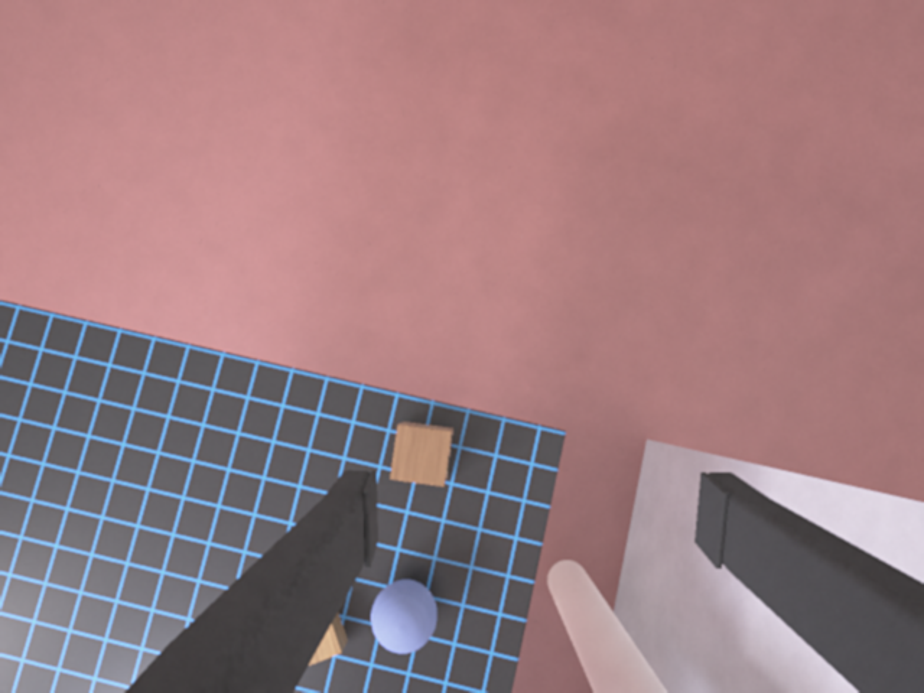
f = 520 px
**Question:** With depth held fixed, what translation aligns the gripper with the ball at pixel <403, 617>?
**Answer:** 2.8 inches left, 8.4 inches down

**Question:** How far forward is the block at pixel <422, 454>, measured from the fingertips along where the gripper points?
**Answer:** Approx. 10.8 inches

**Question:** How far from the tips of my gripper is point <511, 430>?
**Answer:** Approx. 13.2 inches

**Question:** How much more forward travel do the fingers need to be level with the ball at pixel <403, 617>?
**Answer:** Approx. 9.1 inches

